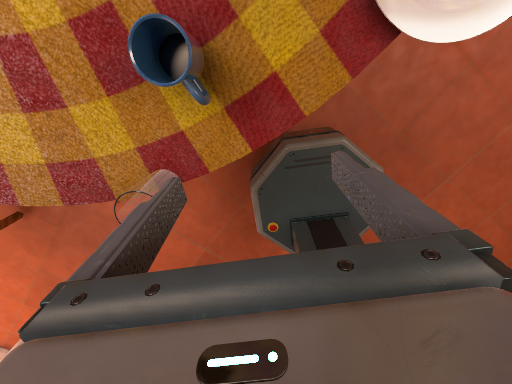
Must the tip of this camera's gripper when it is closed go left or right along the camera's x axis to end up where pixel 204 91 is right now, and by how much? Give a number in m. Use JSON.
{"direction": "left", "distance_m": 0.071}

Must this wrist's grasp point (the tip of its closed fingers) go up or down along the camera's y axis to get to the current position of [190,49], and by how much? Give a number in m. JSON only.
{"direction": "up", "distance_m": 0.143}

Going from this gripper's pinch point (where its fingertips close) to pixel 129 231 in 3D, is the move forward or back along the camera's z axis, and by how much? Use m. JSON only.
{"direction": "back", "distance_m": 0.077}

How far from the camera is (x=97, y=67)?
34.1 cm

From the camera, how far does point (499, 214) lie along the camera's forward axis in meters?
1.327

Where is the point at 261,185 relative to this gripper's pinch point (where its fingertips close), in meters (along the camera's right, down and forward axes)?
(0.022, -0.014, 0.773)

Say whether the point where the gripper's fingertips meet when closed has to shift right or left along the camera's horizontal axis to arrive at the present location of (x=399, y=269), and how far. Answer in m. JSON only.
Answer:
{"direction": "right", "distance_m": 0.039}

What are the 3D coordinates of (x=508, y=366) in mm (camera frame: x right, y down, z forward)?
(44, 30, 42)

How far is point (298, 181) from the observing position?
0.973m

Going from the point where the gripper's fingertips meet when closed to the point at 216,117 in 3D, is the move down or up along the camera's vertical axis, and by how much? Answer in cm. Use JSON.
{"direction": "up", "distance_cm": 10.2}

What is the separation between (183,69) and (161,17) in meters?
0.087

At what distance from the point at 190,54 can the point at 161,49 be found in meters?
0.095

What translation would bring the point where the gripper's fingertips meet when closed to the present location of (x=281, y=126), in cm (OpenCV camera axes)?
(3.9, -9.0, 16.6)

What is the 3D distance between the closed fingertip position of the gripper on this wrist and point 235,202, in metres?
1.107

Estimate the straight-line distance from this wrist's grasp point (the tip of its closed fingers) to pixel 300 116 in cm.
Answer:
20.2

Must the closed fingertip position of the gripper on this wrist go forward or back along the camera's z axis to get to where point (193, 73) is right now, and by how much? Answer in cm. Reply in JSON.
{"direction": "forward", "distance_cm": 8.9}

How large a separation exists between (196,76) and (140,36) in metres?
0.076

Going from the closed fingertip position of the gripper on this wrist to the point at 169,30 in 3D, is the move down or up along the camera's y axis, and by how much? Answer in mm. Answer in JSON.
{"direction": "up", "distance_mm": 191}

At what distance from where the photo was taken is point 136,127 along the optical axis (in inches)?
14.81

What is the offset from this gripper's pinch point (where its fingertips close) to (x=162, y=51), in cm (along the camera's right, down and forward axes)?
(-12.8, -17.9, 12.0)
